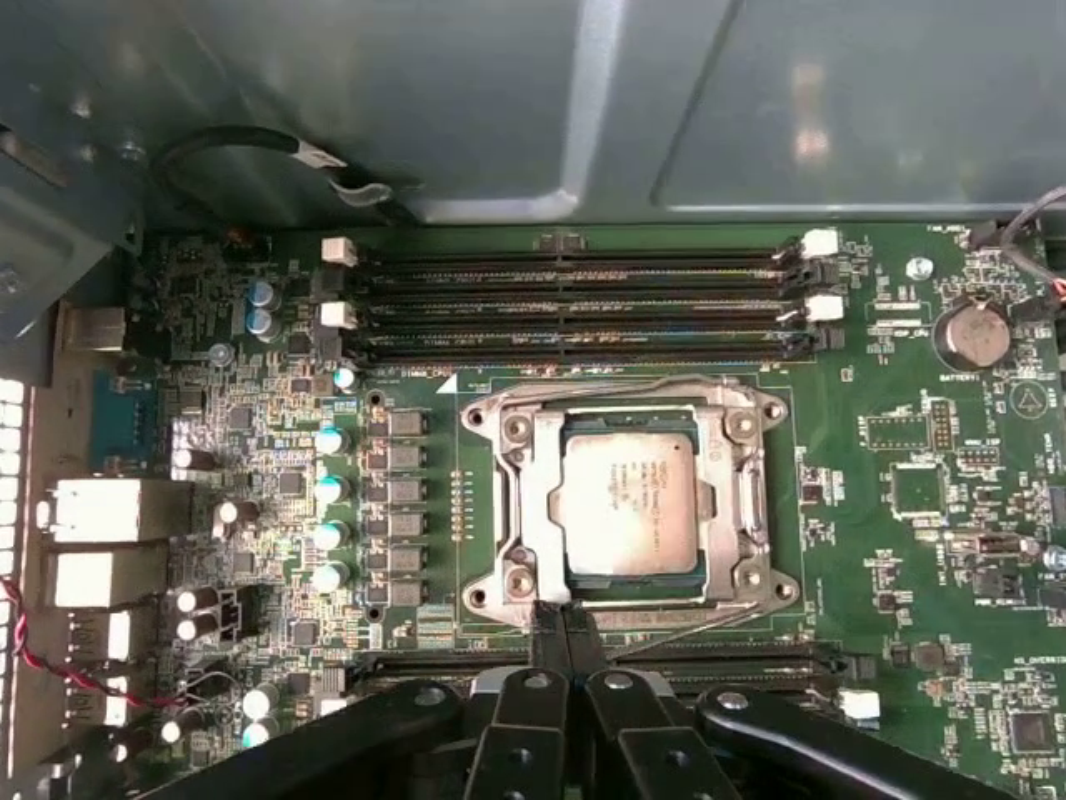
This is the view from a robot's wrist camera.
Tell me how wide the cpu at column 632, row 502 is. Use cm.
roughly 4.3 centimetres
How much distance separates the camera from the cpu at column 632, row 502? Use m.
roughly 0.203 metres
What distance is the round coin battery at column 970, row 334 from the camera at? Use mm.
roughly 211 millimetres
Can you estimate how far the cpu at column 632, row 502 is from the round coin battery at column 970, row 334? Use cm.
roughly 12.3 centimetres
